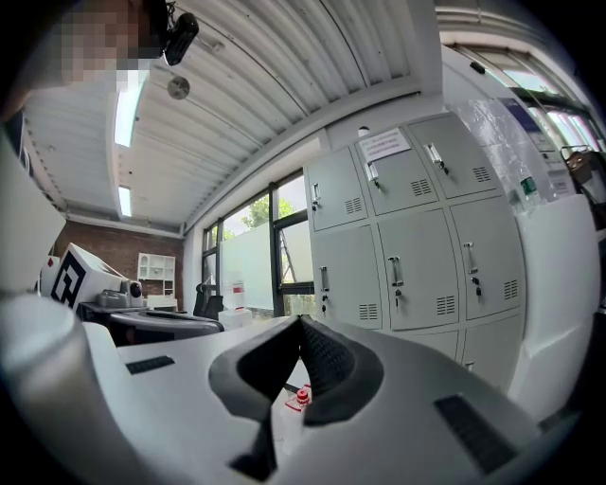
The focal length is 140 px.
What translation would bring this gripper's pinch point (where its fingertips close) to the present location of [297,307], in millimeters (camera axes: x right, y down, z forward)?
(-49, 710, 1553)

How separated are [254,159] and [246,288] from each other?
1923mm

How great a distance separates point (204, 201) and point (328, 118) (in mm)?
2791

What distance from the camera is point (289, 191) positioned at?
1.875 m

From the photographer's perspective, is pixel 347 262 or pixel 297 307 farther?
pixel 297 307

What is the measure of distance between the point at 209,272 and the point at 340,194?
3.472 meters

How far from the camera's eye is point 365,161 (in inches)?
23.16

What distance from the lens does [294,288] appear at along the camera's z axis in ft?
5.236

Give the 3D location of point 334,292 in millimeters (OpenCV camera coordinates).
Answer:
(135, 199, 576)

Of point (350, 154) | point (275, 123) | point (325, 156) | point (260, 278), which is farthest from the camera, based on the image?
point (260, 278)

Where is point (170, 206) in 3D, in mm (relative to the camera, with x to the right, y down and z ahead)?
(-3001, -864, 2534)

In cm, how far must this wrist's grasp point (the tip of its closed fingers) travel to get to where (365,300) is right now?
50.4

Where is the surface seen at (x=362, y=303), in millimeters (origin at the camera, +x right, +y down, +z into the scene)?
(234, 231, 515)

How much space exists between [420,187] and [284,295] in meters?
1.684

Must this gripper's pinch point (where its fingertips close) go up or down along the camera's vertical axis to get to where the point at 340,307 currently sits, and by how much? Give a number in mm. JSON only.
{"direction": "down", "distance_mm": 206}

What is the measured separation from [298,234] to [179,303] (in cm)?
389.5

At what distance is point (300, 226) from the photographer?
5.645ft

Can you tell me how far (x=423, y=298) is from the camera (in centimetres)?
39.4

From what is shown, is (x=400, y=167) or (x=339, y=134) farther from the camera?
(x=339, y=134)

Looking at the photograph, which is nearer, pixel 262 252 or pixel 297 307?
pixel 297 307

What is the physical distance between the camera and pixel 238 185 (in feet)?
6.827

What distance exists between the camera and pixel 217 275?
8.648ft

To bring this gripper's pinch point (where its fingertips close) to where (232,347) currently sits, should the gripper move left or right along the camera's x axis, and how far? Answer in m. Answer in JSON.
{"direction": "left", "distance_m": 0.026}

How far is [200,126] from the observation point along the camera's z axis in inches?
45.89

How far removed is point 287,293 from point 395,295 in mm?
1363

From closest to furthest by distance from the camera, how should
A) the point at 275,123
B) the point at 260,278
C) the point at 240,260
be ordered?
the point at 275,123 → the point at 260,278 → the point at 240,260

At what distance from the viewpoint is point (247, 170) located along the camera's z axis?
5.990 feet
